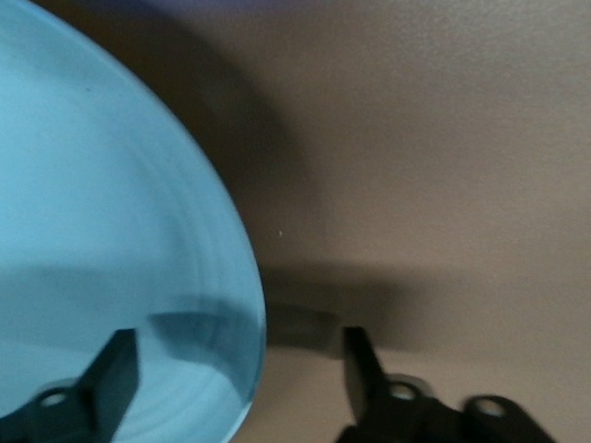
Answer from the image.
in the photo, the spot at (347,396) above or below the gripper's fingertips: Below
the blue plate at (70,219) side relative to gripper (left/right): Left
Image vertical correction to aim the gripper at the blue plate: Up
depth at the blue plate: 0.143 m
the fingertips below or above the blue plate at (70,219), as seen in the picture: Below
